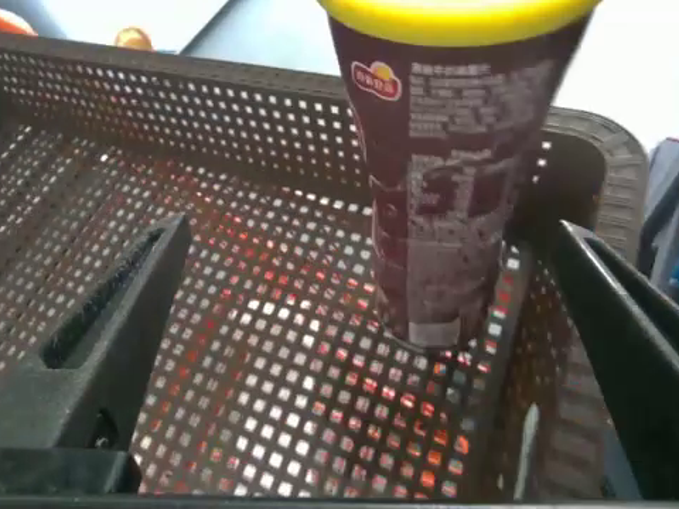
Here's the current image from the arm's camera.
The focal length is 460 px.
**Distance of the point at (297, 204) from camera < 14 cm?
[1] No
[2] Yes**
1

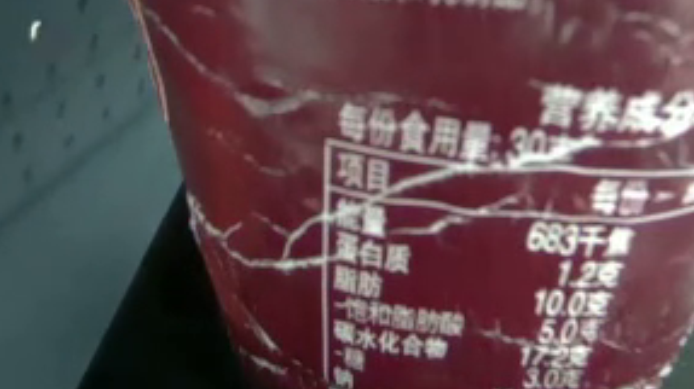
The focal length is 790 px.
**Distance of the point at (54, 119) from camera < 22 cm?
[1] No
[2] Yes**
1

